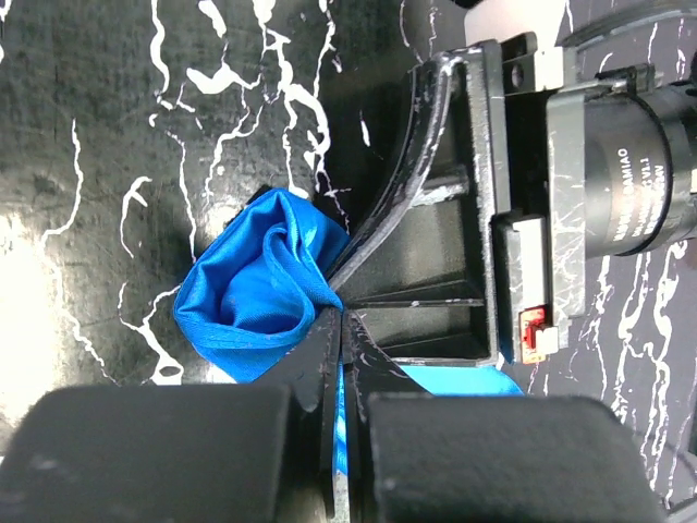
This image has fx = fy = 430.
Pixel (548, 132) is 8.1 centimeters above the table.
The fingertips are 3.3 centimeters off the table.
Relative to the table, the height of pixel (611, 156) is 8.0 centimeters.
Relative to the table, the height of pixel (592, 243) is 7.6 centimeters.
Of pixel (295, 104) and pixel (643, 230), pixel (295, 104) is lower.
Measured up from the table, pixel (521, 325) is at 7.2 centimeters.
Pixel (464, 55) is 6.8 centimeters above the table.
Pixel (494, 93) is 7.0 centimeters above the table.
